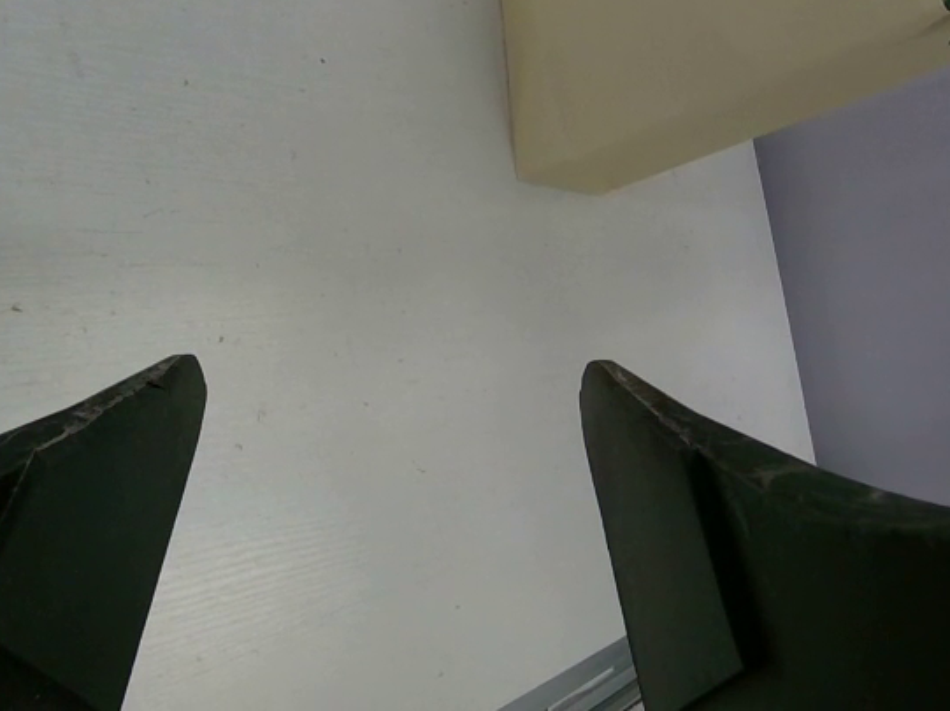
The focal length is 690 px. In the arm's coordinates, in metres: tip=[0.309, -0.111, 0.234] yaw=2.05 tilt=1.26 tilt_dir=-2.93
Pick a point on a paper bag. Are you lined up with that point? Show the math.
Paper bag: pixel (694, 13)
Going straight down, the gripper lands at: (102, 434)
Offset right in the picture: about 0.267 m
Offset up in the picture: about 0.259 m
Picture right, in the arm's axes = (cos(yaw), sin(yaw)) = (cos(2.05), sin(2.05)) = (-0.461, 0.887)
Picture up, in the arm's axes = (-sin(yaw), cos(yaw)) = (-0.887, -0.461)
Move = offset right * picture right + offset up * picture up = 0.267 * (-0.461, 0.887) + 0.259 * (-0.887, -0.461) = (-0.353, 0.117) m
New position = tip + move = (0.309, -0.111) + (-0.353, 0.117) = (-0.044, 0.006) m
Distance to move = sqrt((-0.353)^2 + 0.117^2) = 0.372 m
Lined up (within 0.02 m)? 0.372 >= 0.02, so no
